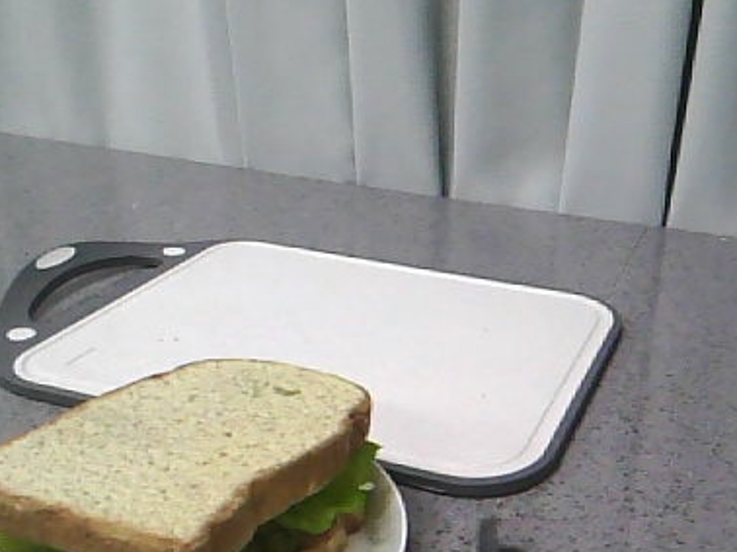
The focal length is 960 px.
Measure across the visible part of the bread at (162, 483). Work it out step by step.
True span ≈ 13.8 cm
Opposite edges: (44, 541), (362, 388)
Span in the image = √((362 - 44)² + (541 - 388)²) = 353 px
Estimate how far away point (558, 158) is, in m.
0.82
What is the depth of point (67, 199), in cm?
80.7
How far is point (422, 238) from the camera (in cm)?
75.3
